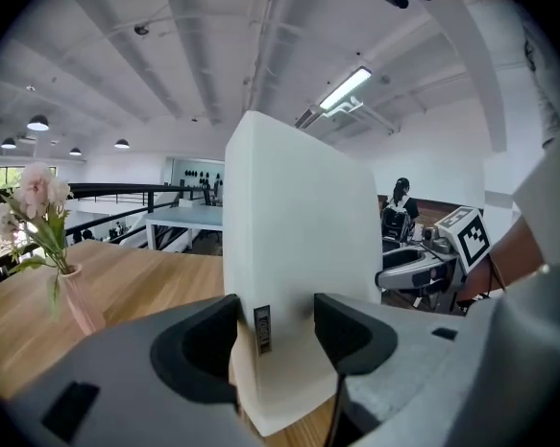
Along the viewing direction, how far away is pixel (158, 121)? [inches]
Around 151.6 in.

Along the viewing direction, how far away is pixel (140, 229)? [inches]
Around 39.8 in.

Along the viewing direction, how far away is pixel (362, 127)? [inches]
Around 121.7 in.

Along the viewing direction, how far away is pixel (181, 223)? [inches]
Around 41.1 in.

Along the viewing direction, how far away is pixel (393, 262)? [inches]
Around 8.3 in.

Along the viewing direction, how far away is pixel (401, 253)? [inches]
Around 8.0 in.

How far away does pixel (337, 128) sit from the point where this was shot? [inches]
That's 144.6 in.

